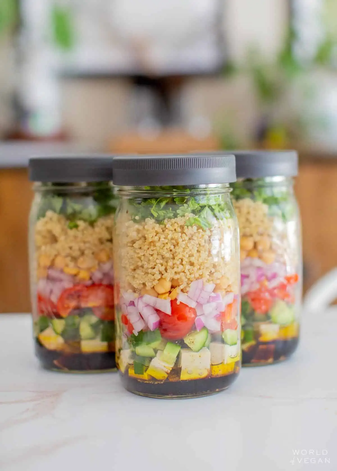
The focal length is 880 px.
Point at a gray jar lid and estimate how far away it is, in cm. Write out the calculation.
Pixel: (174, 169)
Opposite edges: (113, 171), (234, 168)
Size in pixels = √((234 − 113)² + (171 − 168)²) = 121 px
True size ≈ 8.9 cm
Depth = focal length × true size / size in pixels = 880 × 8.9 / 121 = 64.7 cm
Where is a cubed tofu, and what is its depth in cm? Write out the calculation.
Pixel: (194, 363)
Opposite edges: (180, 375), (210, 351)
Size in pixels = √((210 − 180)² + (375 − 351)²) = 38 px
True size ≈ 2.8 cm
Depth = focal length × true size / size in pixels = 880 × 2.8 / 38 = 64.8 cm
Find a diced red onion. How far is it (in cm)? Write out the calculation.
Pixel: (158, 303)
Opposite edges: (142, 297), (170, 309)
Size in pixels = √((170 − 142)² + (309 − 297)²) = 30 px
True size ≈ 2.3 cm
Depth = focal length × true size / size in pixels = 880 × 2.3 / 30 = 67.5 cm
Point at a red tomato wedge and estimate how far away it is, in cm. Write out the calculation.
Pixel: (88, 300)
Opposite edges: (58, 299), (113, 301)
Size in pixels = √((113 − 58)² + (301 − 299)²) = 55 px
True size ≈ 4.5 cm
Depth = focal length × true size / size in pixels = 880 × 4.5 / 55 = 72.0 cm
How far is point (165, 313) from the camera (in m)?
0.66
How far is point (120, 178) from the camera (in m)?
0.66
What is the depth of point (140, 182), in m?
0.65
